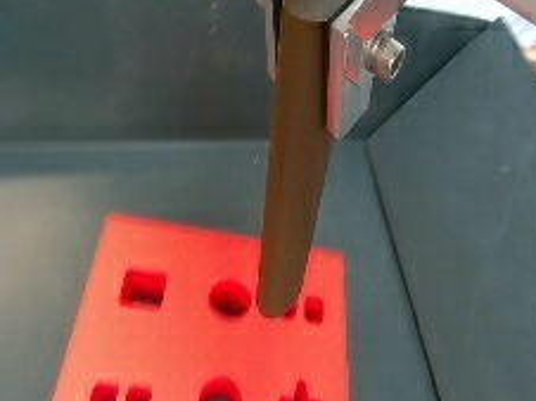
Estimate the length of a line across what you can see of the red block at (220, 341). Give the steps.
Physical size ~ 22.5 cm
Edges: (72, 341), (345, 341)
Size in pixels = 345 - 72 = 273 px
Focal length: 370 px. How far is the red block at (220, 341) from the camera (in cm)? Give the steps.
Distance from the camera = focal length * physical size / size in pixels = 370 * 22.5 / 273 = 30.5 cm
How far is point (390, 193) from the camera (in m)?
0.475
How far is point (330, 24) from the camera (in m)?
0.120
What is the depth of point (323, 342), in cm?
33.0
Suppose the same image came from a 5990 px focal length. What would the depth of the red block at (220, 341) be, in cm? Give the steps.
Distance from the camera = focal length * physical size / size in pixels = 5990 * 22.5 / 273 = 493.7 cm
